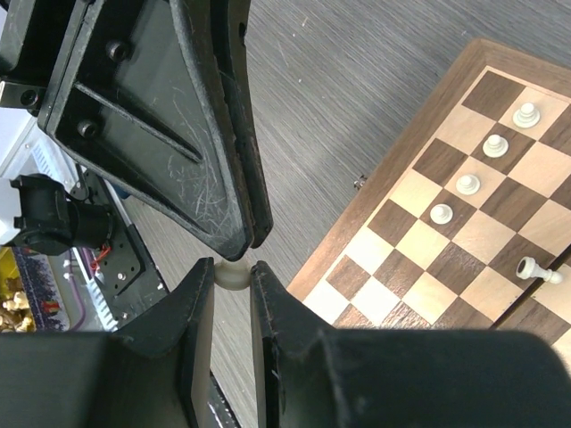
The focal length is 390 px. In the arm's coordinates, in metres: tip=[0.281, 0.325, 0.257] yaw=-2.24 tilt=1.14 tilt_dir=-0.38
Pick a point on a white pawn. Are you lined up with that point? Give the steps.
White pawn: pixel (528, 269)
Going straight down, the gripper lands at: (368, 278)
Offset right in the image ≈ 0.112 m
Offset up in the image ≈ 0.004 m
Image right, in the arm's axes = (cos(yaw), sin(yaw)) = (cos(-2.24), sin(-2.24)) = (-0.620, -0.784)
Image up, in the arm's axes = (-sin(yaw), cos(yaw)) = (0.784, -0.620)
Move = offset right * image right + offset up * image up = 0.112 * (-0.620, -0.784) + 0.004 * (0.784, -0.620) = (-0.066, -0.090) m
New position = tip + move = (0.281, 0.325) + (-0.066, -0.090) = (0.215, 0.235) m
Length of the move = sqrt((-0.066)^2 + (-0.090)^2) = 0.112 m
Lined up (within 0.02 m)? 0.112 >= 0.02, so no
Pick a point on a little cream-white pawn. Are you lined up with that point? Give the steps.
Little cream-white pawn: pixel (467, 183)
Going straight down, the gripper lands at: (368, 278)
Offset right in the image ≈ 0.082 m
Offset up in the image ≈ 0.071 m
Image right, in the arm's axes = (cos(yaw), sin(yaw)) = (cos(-2.24), sin(-2.24)) = (-0.620, -0.784)
Image up, in the arm's axes = (-sin(yaw), cos(yaw)) = (0.784, -0.620)
Move = offset right * image right + offset up * image up = 0.082 * (-0.620, -0.784) + 0.071 * (0.784, -0.620) = (0.005, -0.108) m
New position = tip + move = (0.281, 0.325) + (0.005, -0.108) = (0.286, 0.217) m
Length of the move = sqrt(0.005^2 + (-0.108)^2) = 0.108 m
Lined up (within 0.02 m)? 0.108 >= 0.02, so no
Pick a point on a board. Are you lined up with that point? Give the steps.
Board: pixel (400, 272)
Going straight down, the gripper lands at: (368, 278)
Offset right in the image ≈ 0.027 m
Offset up in the image ≈ 0.005 m
Image right, in the arm's axes = (cos(yaw), sin(yaw)) = (cos(-2.24), sin(-2.24)) = (-0.620, -0.784)
Image up, in the arm's axes = (-sin(yaw), cos(yaw)) = (0.784, -0.620)
Move = offset right * image right + offset up * image up = 0.027 * (-0.620, -0.784) + 0.005 * (0.784, -0.620) = (-0.013, -0.024) m
New position = tip + move = (0.281, 0.325) + (-0.013, -0.024) = (0.268, 0.301) m
Length of the move = sqrt((-0.013)^2 + (-0.024)^2) = 0.027 m
Lined up (within 0.02 m)? 0.027 >= 0.02, so no
